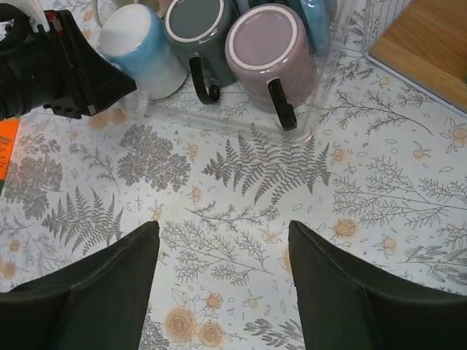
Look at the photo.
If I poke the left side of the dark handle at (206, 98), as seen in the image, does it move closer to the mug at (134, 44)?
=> no
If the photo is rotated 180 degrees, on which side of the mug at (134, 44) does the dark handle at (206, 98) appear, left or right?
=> left
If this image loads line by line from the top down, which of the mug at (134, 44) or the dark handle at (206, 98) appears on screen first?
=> the mug
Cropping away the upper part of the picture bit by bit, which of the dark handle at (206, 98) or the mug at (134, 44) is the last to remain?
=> the dark handle
